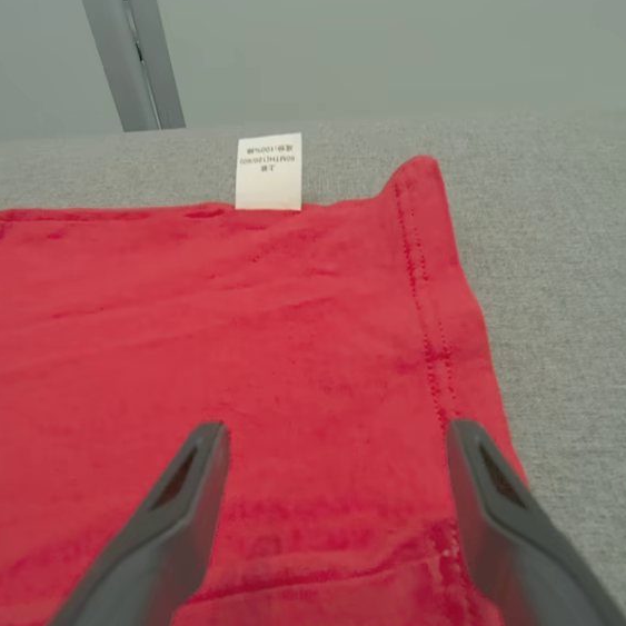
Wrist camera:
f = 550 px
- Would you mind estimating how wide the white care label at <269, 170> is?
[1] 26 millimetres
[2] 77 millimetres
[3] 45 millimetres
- 1
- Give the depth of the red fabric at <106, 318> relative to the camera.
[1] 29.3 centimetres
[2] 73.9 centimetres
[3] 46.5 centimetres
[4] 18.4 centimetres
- 4
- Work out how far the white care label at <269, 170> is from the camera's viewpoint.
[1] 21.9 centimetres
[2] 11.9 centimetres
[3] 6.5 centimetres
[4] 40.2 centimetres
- 1
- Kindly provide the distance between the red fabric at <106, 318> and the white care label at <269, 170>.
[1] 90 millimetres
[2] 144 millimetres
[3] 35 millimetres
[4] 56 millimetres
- 1
